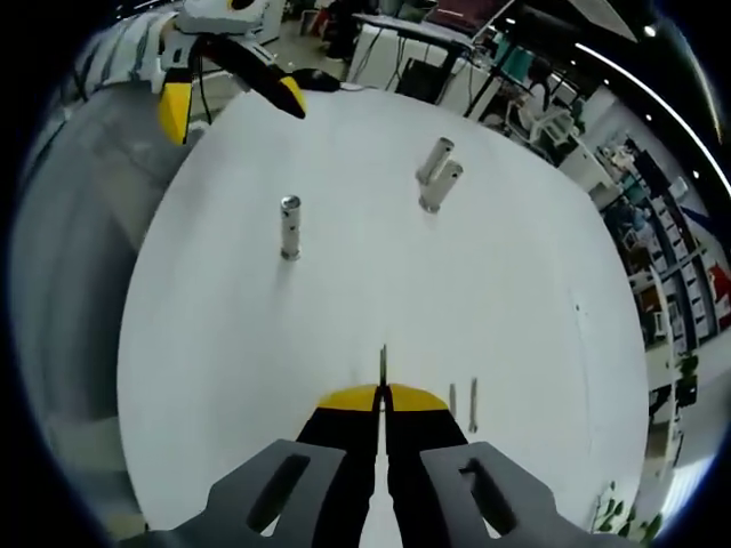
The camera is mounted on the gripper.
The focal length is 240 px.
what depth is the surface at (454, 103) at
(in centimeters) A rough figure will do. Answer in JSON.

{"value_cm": 148}

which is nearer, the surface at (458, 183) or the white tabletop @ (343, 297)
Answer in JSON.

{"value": "white tabletop @ (343, 297)"}

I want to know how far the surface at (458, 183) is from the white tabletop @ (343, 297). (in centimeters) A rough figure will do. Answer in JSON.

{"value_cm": 24}

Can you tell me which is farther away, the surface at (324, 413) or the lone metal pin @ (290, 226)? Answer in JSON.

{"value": "lone metal pin @ (290, 226)"}

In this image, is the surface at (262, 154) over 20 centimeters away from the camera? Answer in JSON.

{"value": true}

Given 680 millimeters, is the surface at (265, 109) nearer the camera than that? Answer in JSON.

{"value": true}

